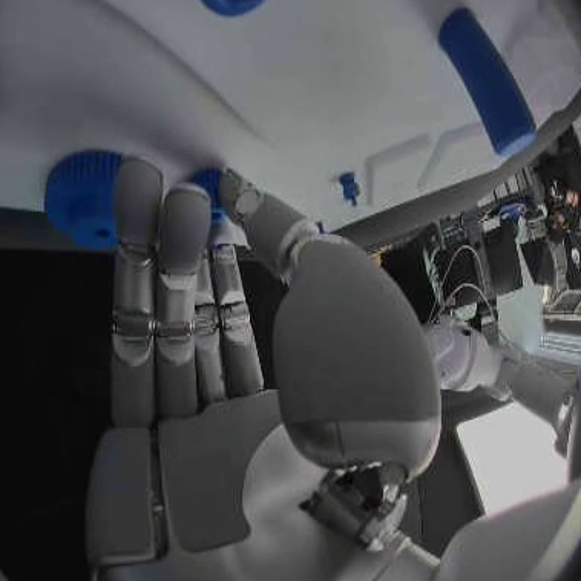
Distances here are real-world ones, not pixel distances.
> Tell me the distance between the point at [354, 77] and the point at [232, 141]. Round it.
It comes to 0.06 metres.
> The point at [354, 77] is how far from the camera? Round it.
The camera is 0.06 metres from the point at [354, 77].
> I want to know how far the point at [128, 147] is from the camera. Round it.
Maybe 0.06 metres.
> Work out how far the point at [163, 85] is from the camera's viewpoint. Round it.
Roughly 0.05 metres.
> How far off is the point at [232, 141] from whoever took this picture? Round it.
It's 0.09 metres away.
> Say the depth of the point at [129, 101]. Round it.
It's about 0.05 metres away.
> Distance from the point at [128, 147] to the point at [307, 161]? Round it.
Best guess: 0.10 metres.
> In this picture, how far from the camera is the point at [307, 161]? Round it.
About 0.12 metres from the camera.
